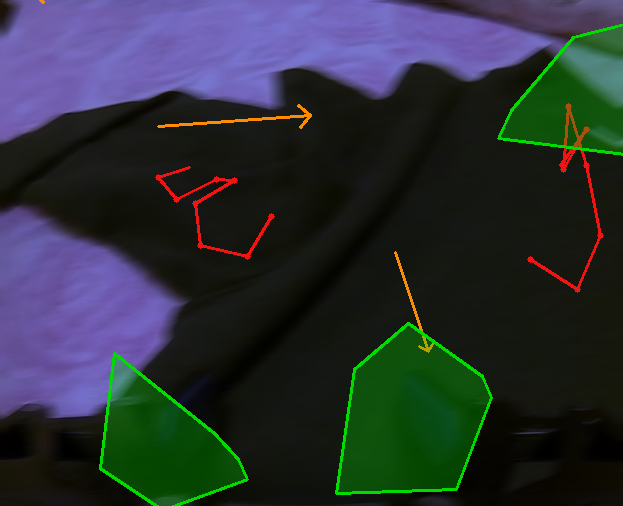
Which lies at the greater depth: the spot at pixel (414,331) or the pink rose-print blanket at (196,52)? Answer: pink rose-print blanket at (196,52)
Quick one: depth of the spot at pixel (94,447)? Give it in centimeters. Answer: 7.1
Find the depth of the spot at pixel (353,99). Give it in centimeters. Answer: 26.4
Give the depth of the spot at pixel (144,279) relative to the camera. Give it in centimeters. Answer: 21.9
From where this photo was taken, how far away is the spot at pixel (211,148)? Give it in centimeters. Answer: 25.9
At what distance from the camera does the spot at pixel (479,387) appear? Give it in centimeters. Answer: 16.3
